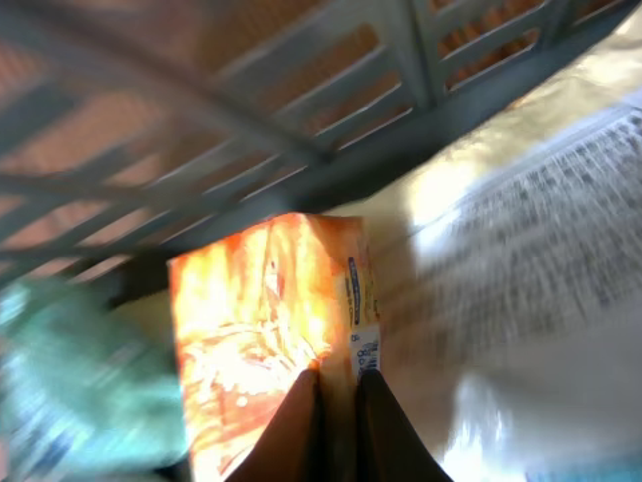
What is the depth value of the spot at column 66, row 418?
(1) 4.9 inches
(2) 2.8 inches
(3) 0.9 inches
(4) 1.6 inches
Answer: (1)
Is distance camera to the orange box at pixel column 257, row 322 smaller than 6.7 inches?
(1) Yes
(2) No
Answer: (1)
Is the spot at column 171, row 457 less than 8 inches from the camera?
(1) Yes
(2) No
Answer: (1)
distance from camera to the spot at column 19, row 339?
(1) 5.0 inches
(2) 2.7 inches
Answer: (1)
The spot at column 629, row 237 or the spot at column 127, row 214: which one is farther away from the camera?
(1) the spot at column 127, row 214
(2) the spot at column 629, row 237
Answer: (1)
